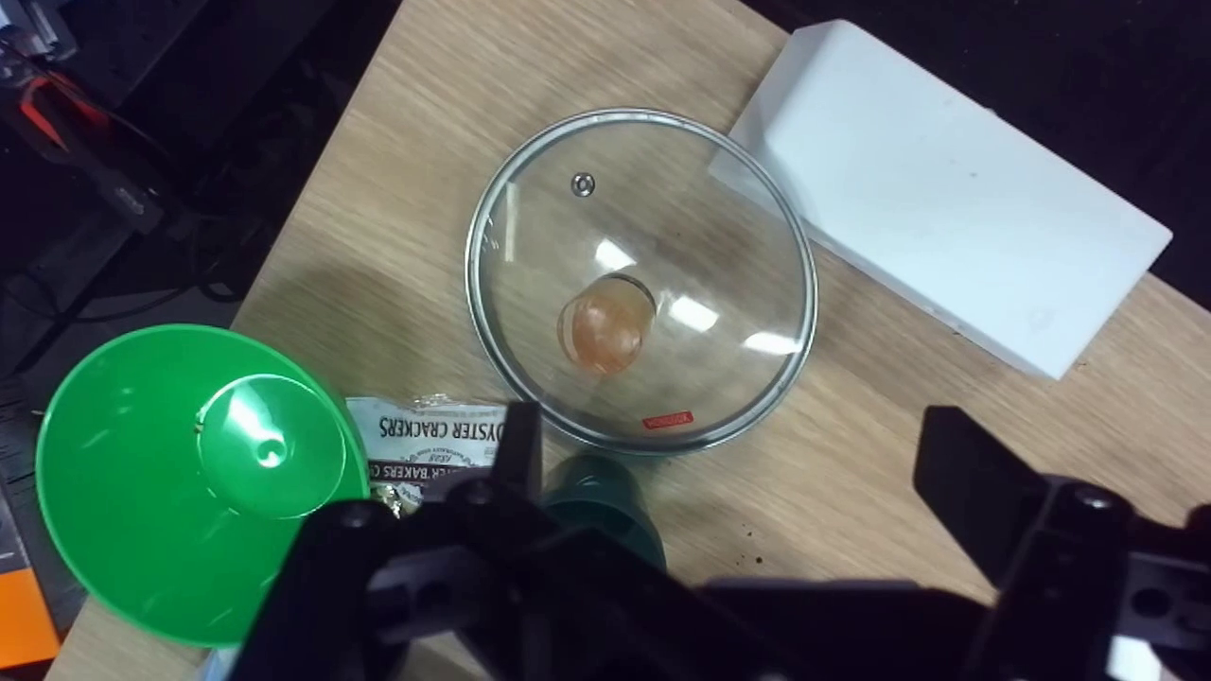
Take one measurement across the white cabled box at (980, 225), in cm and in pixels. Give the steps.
Physical size ≈ 18.7 cm
Edge pixels: (761, 83), (1113, 312)
Size in the image = √((1113 - 761)² + (312 - 83)²) = 420 px
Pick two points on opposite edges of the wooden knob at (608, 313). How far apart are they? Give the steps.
Physical size ≈ 4.6 cm
Edge pixels: (583, 369), (626, 275)
Size in the image = √((626 - 583)² + (369 - 275)²) = 103 px
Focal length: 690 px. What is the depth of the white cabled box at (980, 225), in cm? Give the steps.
Distance = focal length × physical size / size in the image = 690 × 18.7 / 420 = 30.7 cm
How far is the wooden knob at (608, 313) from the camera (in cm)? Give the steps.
Distance = focal length × physical size / size in the image = 690 × 4.6 / 103 = 30.8 cm
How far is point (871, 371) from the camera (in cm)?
37.3
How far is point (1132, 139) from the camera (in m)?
1.074
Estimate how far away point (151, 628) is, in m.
0.331
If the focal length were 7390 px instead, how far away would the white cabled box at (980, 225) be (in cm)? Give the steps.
Distance = focal length × physical size / size in the image = 7390 × 18.7 / 420 = 329.0 cm
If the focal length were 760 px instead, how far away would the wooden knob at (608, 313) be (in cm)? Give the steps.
Distance = focal length × physical size / size in the image = 760 × 4.6 / 103 = 33.9 cm
